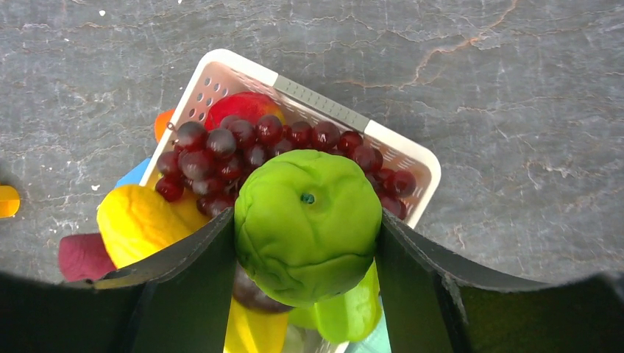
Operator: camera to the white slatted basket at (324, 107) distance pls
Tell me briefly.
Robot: Approximately 24 centimeters.
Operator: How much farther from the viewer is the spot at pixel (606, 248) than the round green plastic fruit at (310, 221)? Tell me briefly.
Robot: The spot at pixel (606, 248) sits 17 centimeters further back.
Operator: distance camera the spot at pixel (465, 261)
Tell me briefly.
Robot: About 8 centimeters from the camera.
